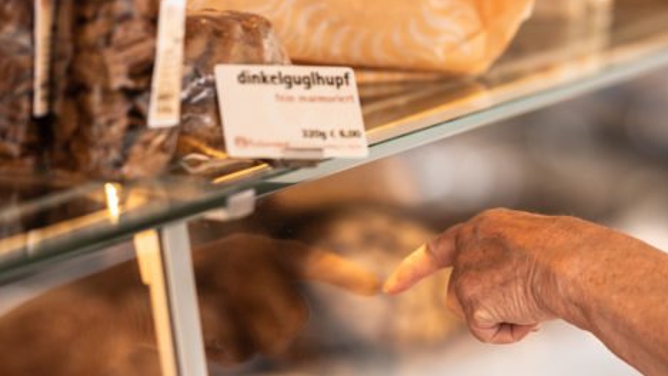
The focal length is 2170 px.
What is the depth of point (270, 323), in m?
1.748
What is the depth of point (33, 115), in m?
1.372
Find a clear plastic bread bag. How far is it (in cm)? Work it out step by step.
Position in the image: (203, 79)
Edges: (184, 166), (240, 12)
Apparent span = sqrt((240 - 184)^2 + (166 - 12)^2) = 164 px
Real span ≈ 10.9 cm
Depth = focal length * real span / apparent span = 2170 * 10.9 / 164 = 144.2 cm
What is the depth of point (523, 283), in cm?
154.9
